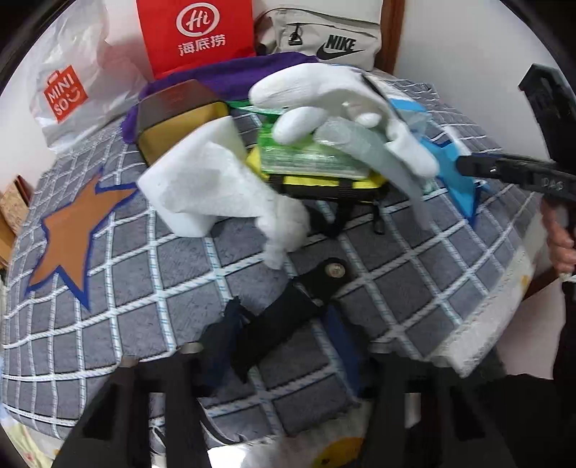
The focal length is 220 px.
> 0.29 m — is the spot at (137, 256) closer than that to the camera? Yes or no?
Yes.
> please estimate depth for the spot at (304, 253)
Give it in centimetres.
About 14.2 cm.
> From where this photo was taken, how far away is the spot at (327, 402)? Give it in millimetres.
About 92 mm.
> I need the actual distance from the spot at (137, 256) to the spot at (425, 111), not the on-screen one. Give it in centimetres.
About 30.1 cm.
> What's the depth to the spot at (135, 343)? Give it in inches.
About 4.2 in.
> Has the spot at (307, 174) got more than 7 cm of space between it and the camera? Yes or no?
Yes.
